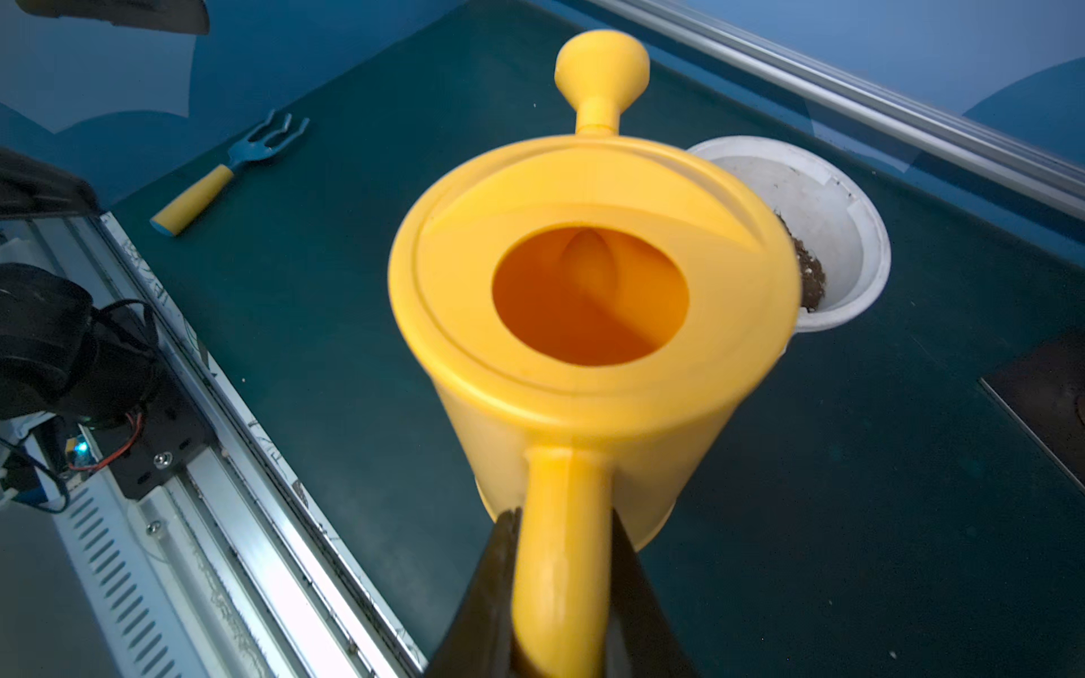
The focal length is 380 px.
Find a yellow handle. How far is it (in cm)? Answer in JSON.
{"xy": [223, 174], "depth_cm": 48.6}
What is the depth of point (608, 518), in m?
0.06
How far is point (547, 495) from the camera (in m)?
0.06
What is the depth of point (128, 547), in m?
0.31
